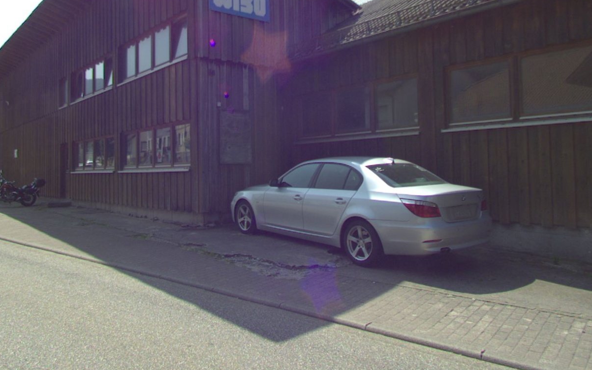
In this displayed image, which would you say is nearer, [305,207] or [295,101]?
[305,207]

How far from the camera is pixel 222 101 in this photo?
10422 mm

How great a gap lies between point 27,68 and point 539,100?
2106 cm

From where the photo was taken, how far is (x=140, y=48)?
12.7 metres

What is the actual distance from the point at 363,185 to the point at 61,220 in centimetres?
919

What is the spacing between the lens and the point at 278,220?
843 cm

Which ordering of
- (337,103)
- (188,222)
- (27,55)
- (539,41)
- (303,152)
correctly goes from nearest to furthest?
(539,41) < (188,222) < (303,152) < (337,103) < (27,55)

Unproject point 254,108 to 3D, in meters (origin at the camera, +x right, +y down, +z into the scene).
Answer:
(-0.96, -1.69, 11.02)

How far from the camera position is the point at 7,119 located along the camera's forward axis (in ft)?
81.6

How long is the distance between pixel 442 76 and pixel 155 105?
6540mm

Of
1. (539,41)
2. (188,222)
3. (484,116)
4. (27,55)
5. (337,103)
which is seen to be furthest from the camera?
(27,55)

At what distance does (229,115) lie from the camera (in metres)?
10.5

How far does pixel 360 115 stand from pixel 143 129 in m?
5.74

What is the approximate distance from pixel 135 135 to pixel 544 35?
9.60m

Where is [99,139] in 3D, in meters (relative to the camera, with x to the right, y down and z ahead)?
(-6.17, -1.36, 14.72)

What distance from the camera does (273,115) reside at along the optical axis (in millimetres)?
11433

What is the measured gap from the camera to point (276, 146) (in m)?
11.5

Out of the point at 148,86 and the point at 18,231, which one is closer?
the point at 18,231

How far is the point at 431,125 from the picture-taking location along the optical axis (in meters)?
9.02

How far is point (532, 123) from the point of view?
25.7ft

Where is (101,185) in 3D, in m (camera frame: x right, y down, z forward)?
(-5.92, 0.04, 14.42)

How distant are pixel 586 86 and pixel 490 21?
192cm
